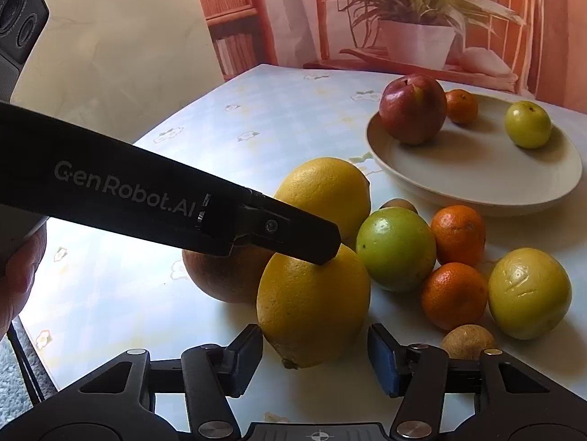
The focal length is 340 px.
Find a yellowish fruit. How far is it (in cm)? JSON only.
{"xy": [312, 310], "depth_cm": 12.4}
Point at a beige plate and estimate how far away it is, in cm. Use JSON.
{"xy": [472, 165], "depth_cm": 26.4}
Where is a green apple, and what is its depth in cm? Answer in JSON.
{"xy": [528, 124], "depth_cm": 24.7}
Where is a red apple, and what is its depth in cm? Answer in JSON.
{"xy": [412, 106], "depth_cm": 25.7}
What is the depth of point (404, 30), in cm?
48.9
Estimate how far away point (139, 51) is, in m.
0.782
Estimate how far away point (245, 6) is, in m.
0.589
